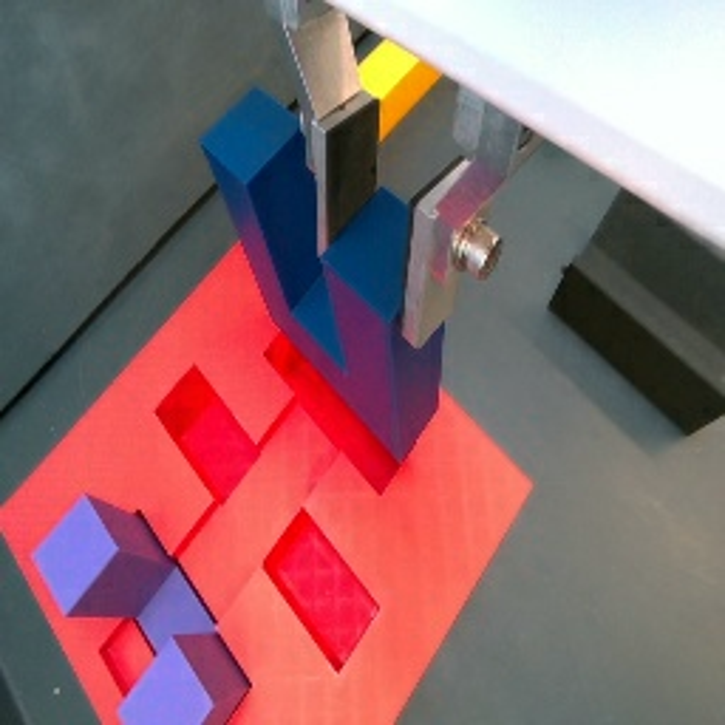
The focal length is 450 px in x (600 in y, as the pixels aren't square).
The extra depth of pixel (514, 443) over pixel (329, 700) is 9 cm.
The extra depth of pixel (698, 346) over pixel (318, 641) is 6 cm.
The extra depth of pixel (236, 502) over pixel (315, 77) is 14 cm.
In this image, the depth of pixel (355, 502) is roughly 26 cm.
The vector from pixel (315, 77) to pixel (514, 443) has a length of 25 cm.
